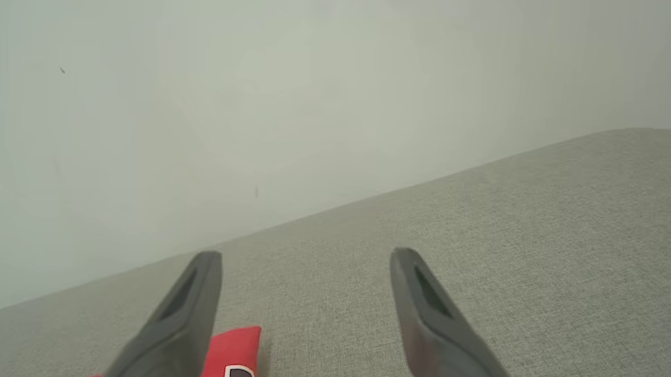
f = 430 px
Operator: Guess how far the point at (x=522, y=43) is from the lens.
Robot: 0.587 m
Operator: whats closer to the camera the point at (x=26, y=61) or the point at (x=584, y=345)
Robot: the point at (x=584, y=345)
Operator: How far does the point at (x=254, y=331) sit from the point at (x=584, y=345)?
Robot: 0.184 m
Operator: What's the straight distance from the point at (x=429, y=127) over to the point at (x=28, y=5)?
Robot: 0.557 m
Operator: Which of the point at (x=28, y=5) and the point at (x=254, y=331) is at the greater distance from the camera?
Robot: the point at (x=28, y=5)
